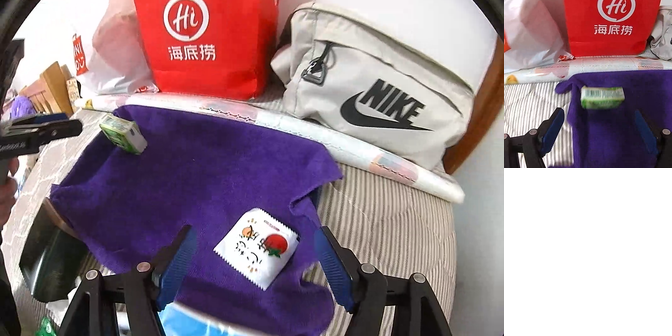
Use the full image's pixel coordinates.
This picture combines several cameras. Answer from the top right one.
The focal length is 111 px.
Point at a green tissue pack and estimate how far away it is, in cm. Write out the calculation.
Pixel: (602, 97)
Edge pixels: (580, 97), (624, 99)
Apparent span = sqrt((624 - 580)^2 + (99 - 97)^2) = 44 px
True span: about 7.5 cm
Distance = focal length * true span / apparent span = 111 * 7.5 / 44 = 18.9 cm
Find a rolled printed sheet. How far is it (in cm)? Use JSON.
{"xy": [601, 68], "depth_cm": 24.6}
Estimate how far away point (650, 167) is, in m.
0.145
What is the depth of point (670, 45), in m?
0.283
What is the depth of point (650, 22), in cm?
24.0
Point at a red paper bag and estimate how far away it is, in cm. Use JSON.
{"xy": [612, 9], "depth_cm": 20.5}
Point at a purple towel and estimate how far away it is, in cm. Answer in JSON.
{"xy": [619, 113], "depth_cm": 22.1}
